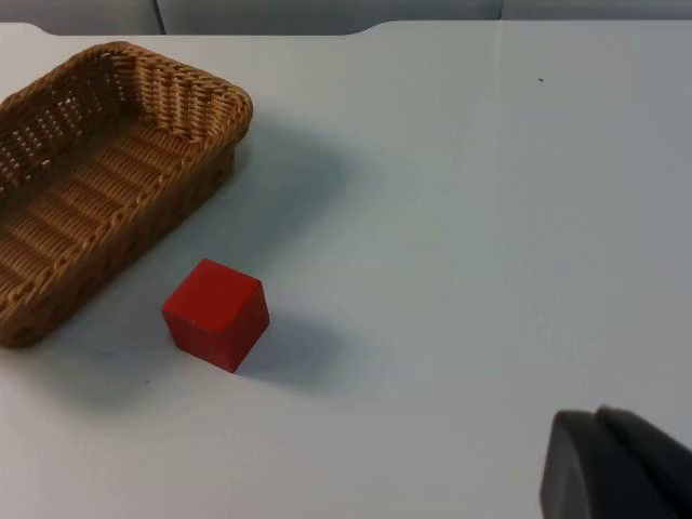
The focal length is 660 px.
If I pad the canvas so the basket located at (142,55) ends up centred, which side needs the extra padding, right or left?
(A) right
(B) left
B
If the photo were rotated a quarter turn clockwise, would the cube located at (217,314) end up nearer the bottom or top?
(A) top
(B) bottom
A
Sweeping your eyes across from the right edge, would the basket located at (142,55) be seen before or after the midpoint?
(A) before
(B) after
B
